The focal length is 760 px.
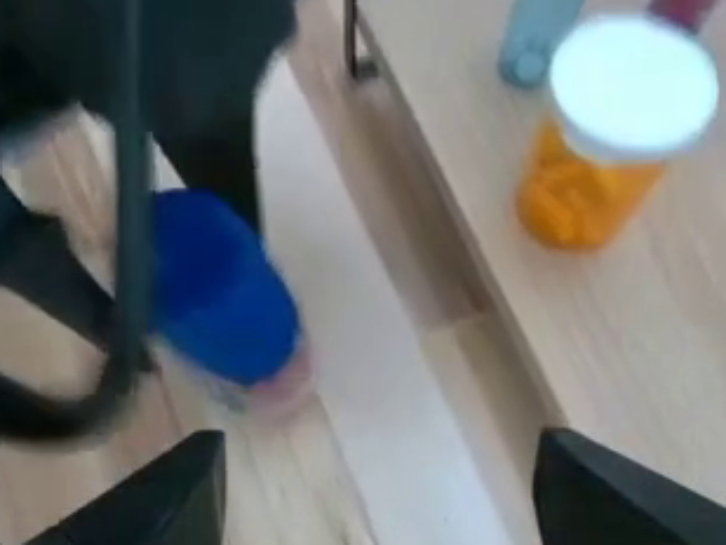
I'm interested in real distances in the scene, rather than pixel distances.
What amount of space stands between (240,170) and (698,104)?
133 millimetres

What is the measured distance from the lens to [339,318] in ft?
1.002

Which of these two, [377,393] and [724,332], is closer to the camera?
[724,332]

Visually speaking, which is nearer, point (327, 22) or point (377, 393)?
point (377, 393)

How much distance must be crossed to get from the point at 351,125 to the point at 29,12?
0.655 ft

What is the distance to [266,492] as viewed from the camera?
0.899 ft

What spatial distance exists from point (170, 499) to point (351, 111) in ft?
0.951

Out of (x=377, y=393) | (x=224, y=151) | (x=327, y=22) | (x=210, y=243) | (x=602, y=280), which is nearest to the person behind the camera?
(x=210, y=243)

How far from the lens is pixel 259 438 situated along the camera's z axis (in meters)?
0.283

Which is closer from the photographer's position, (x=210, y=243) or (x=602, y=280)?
(x=210, y=243)

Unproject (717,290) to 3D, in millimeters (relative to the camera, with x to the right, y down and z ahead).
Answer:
(119, 6, 263)

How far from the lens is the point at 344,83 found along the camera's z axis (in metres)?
0.357

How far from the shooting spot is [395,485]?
0.276 metres

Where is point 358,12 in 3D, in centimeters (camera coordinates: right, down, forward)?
(-0.3, -10.5, 31.8)

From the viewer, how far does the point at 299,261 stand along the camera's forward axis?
317 millimetres

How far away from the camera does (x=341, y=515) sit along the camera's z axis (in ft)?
0.888

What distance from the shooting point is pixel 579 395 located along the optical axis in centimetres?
24.5

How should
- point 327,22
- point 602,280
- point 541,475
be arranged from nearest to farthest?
point 541,475, point 602,280, point 327,22

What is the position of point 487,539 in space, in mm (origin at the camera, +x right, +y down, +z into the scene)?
(44, 96, 268)

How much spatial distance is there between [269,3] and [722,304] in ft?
0.600

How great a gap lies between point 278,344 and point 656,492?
15.4 cm

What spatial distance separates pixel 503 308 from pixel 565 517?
0.175 m

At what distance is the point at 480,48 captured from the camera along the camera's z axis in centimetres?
30.8
